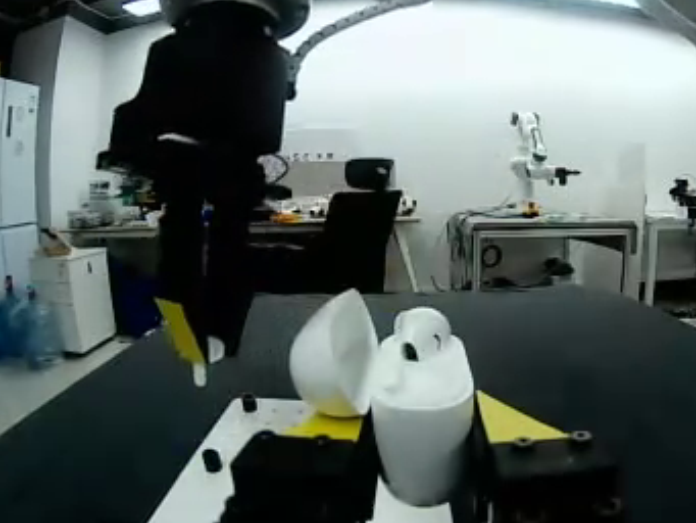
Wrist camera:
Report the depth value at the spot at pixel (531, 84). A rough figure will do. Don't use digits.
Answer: Two hundred eighty-two centimetres
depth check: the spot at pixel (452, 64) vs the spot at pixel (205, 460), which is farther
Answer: The spot at pixel (452, 64)
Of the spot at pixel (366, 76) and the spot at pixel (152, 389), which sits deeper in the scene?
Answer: The spot at pixel (366, 76)
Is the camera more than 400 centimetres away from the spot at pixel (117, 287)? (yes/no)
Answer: No
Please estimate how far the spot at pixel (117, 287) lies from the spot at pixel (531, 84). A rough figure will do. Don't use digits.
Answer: Three hundred thirty-six centimetres
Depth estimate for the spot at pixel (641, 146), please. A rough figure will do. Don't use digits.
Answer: Two hundred twenty-five centimetres
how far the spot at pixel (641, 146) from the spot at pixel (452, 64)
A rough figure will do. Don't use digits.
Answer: One hundred fifty centimetres
